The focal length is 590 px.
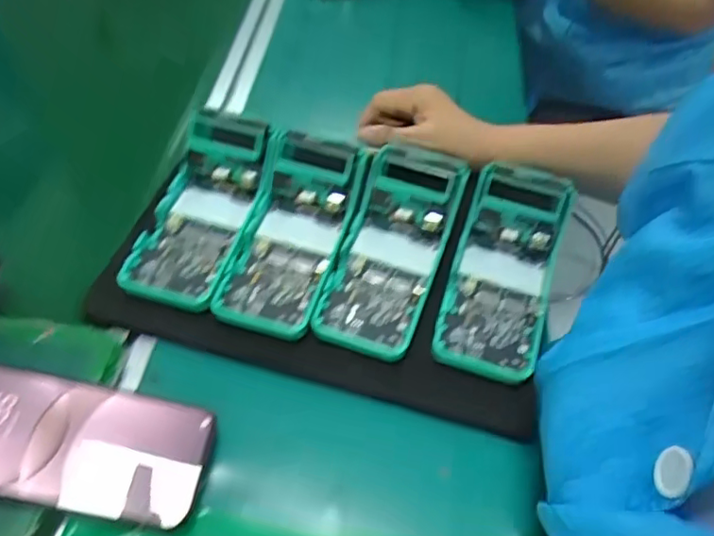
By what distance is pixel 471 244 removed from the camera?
1.608 ft

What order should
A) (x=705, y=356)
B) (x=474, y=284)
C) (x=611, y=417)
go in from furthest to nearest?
(x=474, y=284) > (x=611, y=417) > (x=705, y=356)

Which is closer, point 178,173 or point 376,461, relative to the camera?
point 376,461

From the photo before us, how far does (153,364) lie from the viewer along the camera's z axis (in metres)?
0.439

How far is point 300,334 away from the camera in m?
0.430

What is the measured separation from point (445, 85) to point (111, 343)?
1.420 feet

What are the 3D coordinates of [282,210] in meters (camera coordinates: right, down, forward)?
(-0.063, -0.049, 0.502)

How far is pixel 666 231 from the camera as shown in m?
0.298

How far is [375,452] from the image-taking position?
0.421m

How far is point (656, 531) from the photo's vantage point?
0.229 metres

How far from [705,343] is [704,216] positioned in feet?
0.214

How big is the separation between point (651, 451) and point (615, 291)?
9.3 cm

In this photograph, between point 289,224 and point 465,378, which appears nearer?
point 465,378

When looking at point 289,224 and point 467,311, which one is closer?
point 467,311

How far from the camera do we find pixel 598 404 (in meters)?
0.294

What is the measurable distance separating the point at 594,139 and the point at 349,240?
271 mm

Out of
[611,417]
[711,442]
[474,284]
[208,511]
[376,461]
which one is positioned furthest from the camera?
[474,284]

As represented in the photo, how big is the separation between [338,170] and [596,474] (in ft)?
0.966

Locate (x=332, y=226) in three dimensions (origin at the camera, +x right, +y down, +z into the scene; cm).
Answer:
(-2.1, -3.6, 50.3)

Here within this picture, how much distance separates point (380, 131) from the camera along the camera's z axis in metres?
0.536

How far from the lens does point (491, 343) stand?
43.4cm

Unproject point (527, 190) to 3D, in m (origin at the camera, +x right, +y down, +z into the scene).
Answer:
(0.139, -0.064, 0.479)

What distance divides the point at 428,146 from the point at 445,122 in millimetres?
31
